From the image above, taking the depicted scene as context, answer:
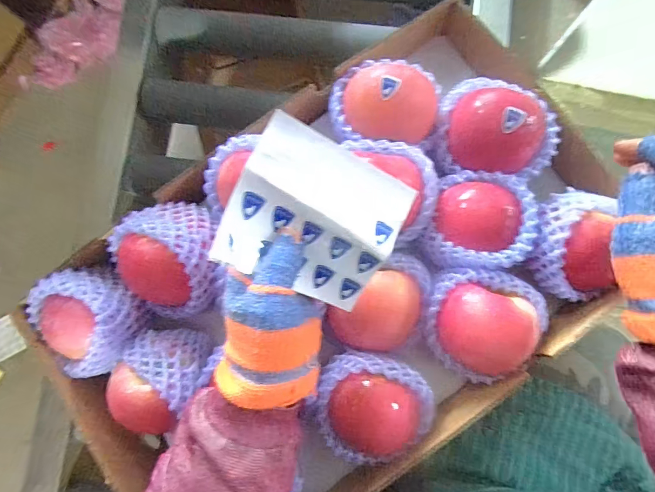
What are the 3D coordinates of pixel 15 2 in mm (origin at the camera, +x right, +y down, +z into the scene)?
(-747, -583, 911)

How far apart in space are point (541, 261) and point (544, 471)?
0.198 m

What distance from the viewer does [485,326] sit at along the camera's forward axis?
29.5cm

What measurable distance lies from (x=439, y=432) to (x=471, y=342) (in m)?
0.084

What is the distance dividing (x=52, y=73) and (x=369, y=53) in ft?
3.575

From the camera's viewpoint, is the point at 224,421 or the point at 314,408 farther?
the point at 314,408

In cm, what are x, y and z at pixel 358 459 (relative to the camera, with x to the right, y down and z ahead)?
(2.6, 17.9, 32.0)

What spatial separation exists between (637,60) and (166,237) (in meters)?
0.712

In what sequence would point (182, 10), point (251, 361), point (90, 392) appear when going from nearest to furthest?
point (251, 361) → point (90, 392) → point (182, 10)

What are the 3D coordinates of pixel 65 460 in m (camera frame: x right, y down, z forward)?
(-0.354, 0.288, 0.513)

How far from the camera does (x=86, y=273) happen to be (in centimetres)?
34.1

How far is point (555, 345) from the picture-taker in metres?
0.316

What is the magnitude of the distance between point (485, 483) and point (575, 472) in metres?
0.091

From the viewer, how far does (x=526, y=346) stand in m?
0.301

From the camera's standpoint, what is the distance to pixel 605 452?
37.0 cm

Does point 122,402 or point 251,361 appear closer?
point 251,361

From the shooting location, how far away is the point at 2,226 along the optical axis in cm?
115.7

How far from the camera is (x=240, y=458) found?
0.761 feet

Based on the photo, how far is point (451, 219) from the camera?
32.7cm

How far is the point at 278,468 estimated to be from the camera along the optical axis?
0.247m

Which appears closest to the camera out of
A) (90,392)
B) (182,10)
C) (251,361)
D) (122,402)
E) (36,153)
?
(251,361)

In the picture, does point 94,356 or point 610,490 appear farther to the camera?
point 610,490

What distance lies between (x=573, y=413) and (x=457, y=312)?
20.1cm
